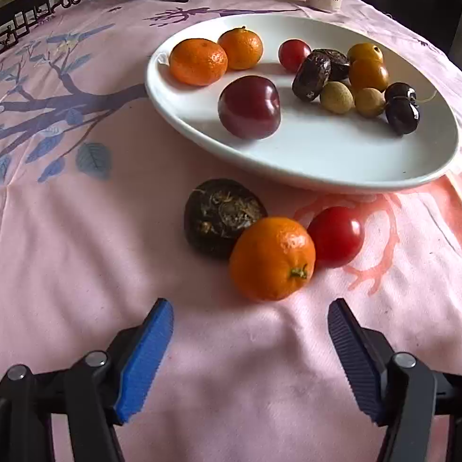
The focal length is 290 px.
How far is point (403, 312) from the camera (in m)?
0.14
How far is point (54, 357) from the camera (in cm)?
10.9
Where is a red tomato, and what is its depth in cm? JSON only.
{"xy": [337, 235], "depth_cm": 13.4}
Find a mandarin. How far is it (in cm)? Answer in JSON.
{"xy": [272, 258], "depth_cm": 11.4}
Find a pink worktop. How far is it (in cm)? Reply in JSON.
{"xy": [13, 306], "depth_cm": 11.7}
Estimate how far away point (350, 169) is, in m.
0.18
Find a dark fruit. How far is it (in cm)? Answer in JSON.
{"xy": [221, 223], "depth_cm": 13.4}
